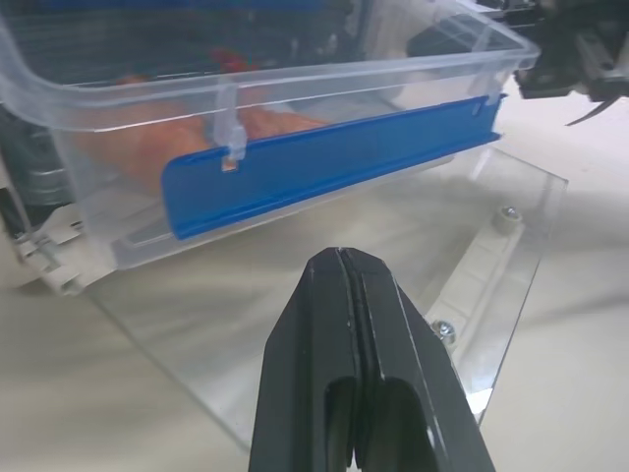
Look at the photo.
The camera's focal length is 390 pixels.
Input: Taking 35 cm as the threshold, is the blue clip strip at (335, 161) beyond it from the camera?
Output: No.
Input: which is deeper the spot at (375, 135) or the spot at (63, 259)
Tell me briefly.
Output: I think the spot at (375, 135).
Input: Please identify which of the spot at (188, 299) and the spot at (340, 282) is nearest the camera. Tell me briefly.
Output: Going with the spot at (340, 282).
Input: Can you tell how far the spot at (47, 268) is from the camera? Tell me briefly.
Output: It's about 13.2 cm away.
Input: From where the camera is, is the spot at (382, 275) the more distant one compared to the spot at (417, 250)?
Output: No.
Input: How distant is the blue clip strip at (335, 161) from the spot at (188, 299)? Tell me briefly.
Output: I'd say 8.4 cm.
